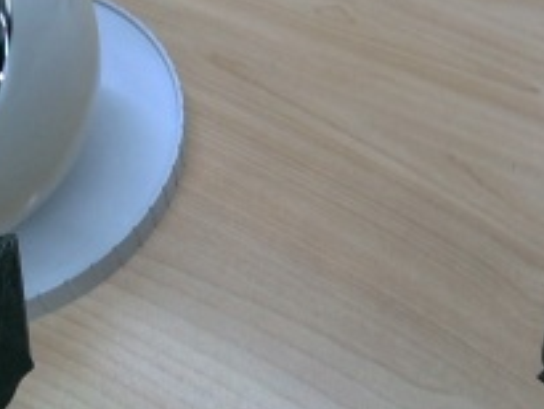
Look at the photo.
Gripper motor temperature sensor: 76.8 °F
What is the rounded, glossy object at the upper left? It appears to be a piece of white crockery, such as a bowl or cup, although only part of it is visible.
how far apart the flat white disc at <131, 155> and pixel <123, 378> 8.4 centimeters
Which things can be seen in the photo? The photo shows a wooden surface, a flat round white object, a rounded glossy white object resting on it, and dark pieces at the left and right edges.
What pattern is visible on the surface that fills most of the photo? The surface displays a light brown wood-grain pattern.
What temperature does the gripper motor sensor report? The gripper motor sensor reports a temperature of 76.8 °F.
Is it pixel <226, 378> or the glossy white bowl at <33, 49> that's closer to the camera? The glossy white bowl at <33, 49>
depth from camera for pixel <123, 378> 19.1 centimeters
